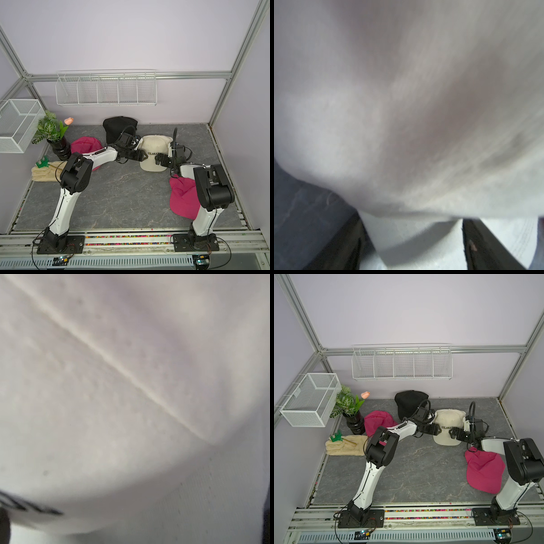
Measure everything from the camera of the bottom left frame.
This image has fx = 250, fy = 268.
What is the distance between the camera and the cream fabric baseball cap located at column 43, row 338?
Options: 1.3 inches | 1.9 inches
1.9 inches
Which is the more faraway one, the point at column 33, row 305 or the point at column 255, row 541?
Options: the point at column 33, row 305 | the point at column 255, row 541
the point at column 255, row 541
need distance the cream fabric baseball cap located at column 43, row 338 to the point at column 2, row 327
0.3 inches
